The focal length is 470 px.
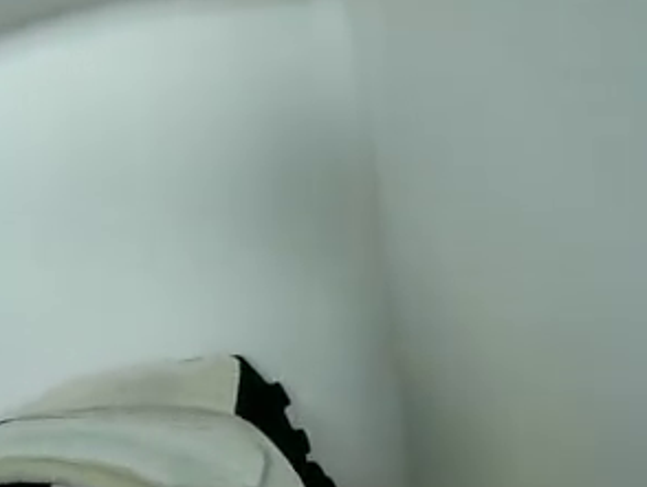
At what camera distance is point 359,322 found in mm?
168

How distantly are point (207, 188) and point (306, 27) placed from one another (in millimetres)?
84

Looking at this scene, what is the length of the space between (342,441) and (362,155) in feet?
0.356

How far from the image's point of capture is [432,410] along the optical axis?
14.4 centimetres

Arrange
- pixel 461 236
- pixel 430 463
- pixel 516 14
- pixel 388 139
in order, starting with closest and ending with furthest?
pixel 516 14 → pixel 461 236 → pixel 430 463 → pixel 388 139

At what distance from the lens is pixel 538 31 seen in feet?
0.257

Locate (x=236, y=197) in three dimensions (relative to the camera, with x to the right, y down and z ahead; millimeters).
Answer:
(-32, -17, 170)

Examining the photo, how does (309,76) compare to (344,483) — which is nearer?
(344,483)

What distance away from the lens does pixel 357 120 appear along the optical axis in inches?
7.15

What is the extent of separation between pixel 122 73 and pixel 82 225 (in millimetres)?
66

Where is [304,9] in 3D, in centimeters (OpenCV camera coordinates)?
(-0.6, -10.4, 18.7)

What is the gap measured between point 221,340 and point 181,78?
106 millimetres

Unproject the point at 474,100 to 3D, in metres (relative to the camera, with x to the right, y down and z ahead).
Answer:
(0.037, -0.036, 0.106)

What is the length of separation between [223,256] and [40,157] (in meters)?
0.088

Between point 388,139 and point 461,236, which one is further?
point 388,139

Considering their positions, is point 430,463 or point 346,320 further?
point 346,320

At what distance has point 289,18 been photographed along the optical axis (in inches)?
7.32

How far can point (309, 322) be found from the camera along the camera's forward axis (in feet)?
0.543

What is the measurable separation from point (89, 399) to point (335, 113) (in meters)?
0.144

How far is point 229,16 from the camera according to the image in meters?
0.182

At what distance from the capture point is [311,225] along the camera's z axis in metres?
0.172

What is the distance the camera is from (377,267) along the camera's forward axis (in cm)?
17.2

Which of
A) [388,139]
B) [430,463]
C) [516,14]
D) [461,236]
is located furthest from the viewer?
[388,139]
